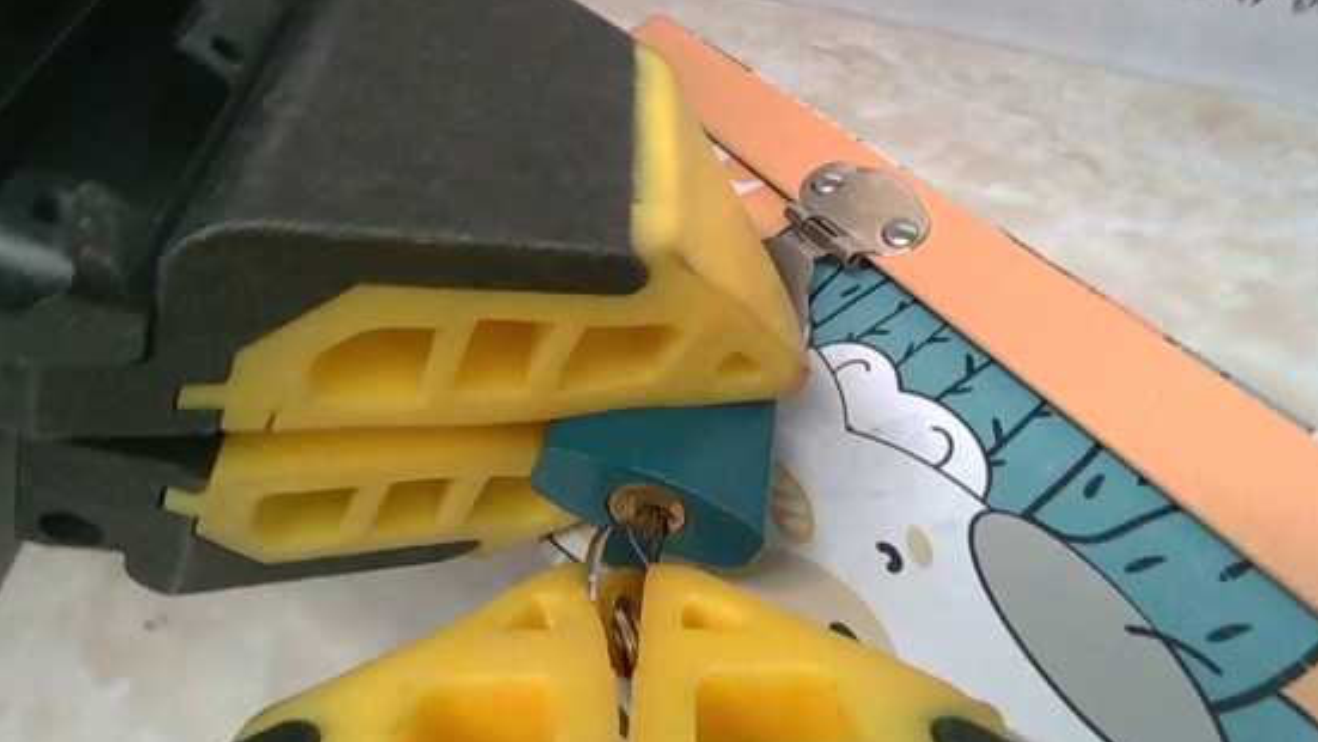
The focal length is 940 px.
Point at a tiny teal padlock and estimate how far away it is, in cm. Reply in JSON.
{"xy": [706, 458], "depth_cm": 9.7}
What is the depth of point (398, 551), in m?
0.108
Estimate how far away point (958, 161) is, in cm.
43.5
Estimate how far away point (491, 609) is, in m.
0.081
